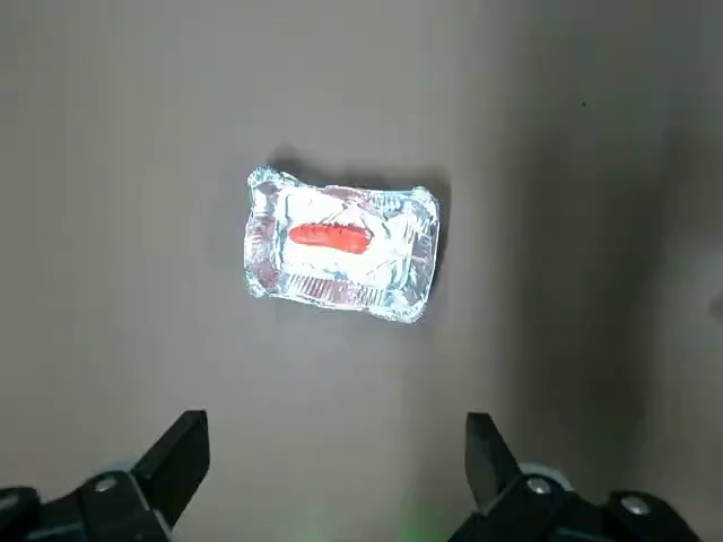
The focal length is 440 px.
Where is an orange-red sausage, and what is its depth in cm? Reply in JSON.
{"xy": [353, 239], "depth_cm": 52.9}
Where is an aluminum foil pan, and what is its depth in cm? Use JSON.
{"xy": [330, 247], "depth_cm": 54.1}
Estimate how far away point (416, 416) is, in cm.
60.0
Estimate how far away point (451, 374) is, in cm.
58.0
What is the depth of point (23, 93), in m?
0.561
